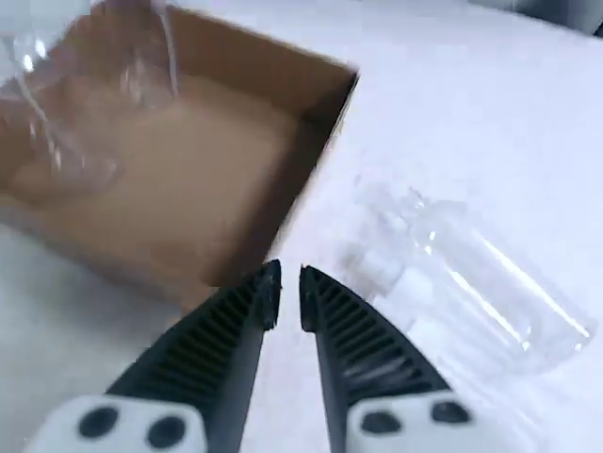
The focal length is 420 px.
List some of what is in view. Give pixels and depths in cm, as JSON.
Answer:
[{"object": "cardboard box", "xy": [273, 58], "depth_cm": 25.5}]

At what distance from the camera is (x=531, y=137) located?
1.046ft

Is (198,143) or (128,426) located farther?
(198,143)

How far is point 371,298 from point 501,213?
0.113 m

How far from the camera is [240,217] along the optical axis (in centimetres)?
24.9

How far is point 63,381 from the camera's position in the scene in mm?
197

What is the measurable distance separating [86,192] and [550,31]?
1.341 ft

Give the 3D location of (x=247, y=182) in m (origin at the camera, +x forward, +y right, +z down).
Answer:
(0.261, -0.039, -0.027)

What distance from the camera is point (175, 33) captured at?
0.872 ft

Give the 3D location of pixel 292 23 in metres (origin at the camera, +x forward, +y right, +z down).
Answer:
(0.347, -0.015, -0.166)

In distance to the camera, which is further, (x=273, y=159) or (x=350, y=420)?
(x=273, y=159)

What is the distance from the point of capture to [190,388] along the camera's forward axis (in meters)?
0.085

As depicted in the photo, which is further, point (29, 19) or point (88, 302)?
point (29, 19)

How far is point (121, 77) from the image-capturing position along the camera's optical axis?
27.7 cm

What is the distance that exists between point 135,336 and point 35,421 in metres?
0.053

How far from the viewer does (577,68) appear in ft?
1.207

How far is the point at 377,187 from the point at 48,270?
0.193m

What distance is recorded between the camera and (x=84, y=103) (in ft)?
0.872
